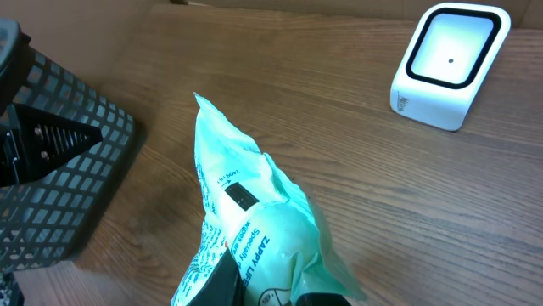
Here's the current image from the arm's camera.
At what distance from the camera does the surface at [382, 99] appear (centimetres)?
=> 41.2 centimetres
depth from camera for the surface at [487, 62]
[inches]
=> 11.7 inches
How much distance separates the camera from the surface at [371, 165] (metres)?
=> 0.385 metres
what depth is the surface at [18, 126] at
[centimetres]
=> 22.7 centimetres
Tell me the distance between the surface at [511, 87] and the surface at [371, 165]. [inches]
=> 7.7 inches
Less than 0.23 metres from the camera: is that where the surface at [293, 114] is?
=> no
